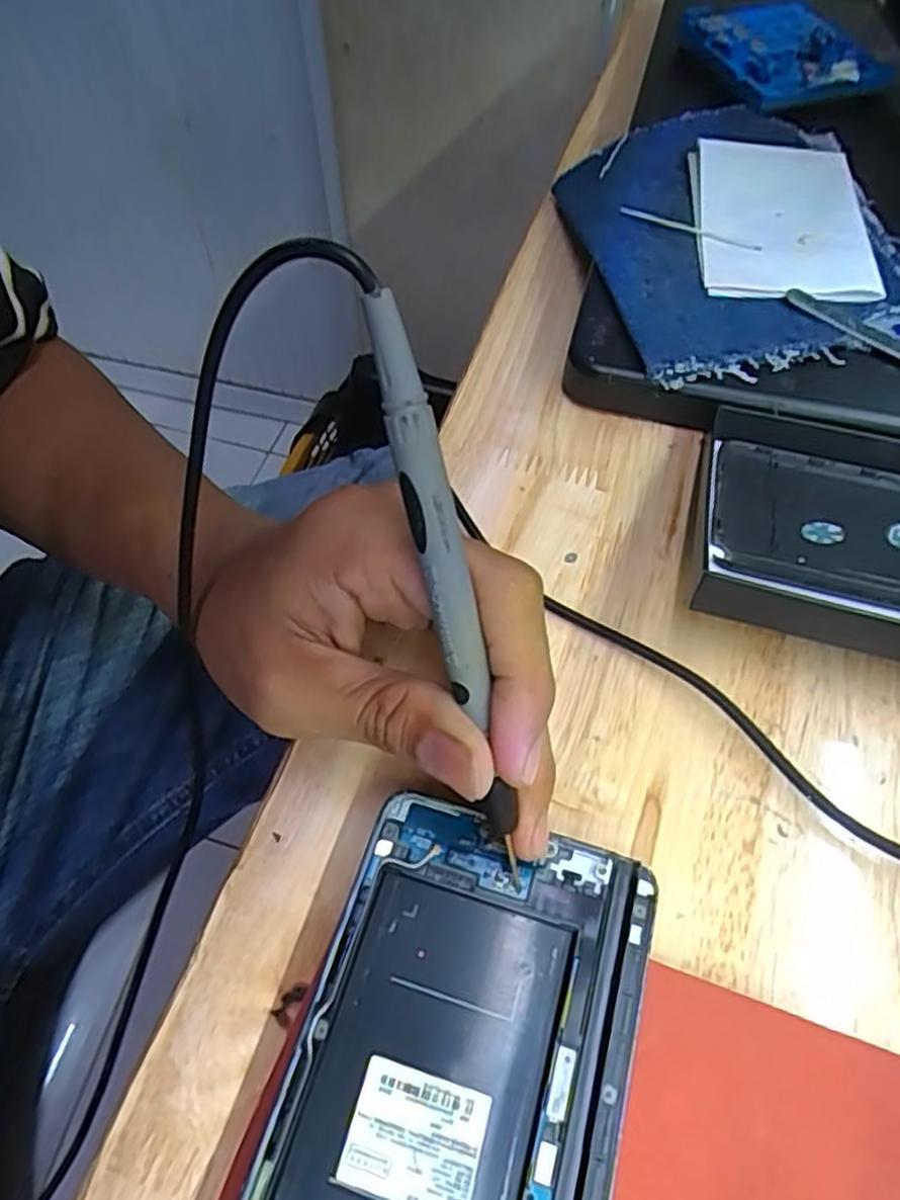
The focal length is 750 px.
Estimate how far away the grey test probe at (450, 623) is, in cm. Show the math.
Edges: (378, 289), (517, 875)
Actual size ~ 13.4 cm
Size in pixels = sqrt((517 - 378)**2 + (875 - 289)**2) = 602 px
Distance from the camera = focal length * actual size / size in pixels = 750 * 13.4 / 602 = 16.7 cm
